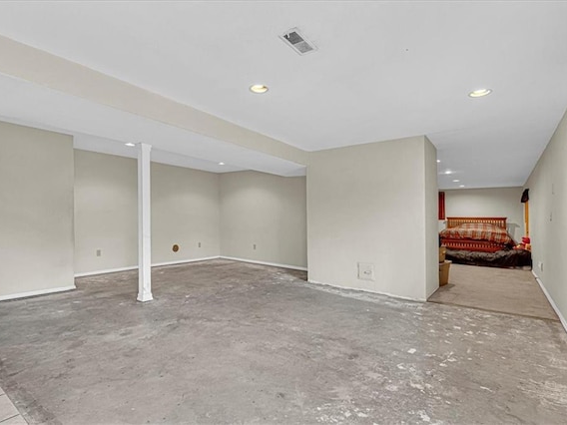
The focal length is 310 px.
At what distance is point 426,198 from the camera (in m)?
4.67

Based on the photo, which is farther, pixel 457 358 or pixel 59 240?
pixel 59 240

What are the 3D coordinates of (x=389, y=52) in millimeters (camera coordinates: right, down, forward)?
(780, -1180, 2276)

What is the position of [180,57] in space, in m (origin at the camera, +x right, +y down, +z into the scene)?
(-0.80, -1.19, 2.32)

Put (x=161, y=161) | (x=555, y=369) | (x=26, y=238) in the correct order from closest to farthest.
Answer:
(x=555, y=369), (x=26, y=238), (x=161, y=161)

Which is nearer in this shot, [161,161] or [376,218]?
[376,218]

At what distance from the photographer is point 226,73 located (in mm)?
2587

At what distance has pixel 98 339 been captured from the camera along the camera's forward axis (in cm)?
302

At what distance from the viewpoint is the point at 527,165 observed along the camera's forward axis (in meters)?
6.79

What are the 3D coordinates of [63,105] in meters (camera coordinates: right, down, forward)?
(-1.99, -0.97, 2.69)

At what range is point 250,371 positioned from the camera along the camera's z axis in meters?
2.45

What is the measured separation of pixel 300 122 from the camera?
13.0ft

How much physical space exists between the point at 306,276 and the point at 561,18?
5.18 metres

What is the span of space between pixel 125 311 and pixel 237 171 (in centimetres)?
516

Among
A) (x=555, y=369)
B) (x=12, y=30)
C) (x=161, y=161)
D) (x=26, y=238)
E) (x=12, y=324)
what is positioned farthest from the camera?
(x=161, y=161)

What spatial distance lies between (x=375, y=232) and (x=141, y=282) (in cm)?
369

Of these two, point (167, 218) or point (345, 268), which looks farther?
point (167, 218)

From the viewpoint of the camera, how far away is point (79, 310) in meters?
3.89

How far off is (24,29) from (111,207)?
502cm

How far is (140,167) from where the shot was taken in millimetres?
4460

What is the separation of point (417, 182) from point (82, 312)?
494 cm

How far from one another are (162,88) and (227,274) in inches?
169

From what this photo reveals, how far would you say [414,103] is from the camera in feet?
10.8
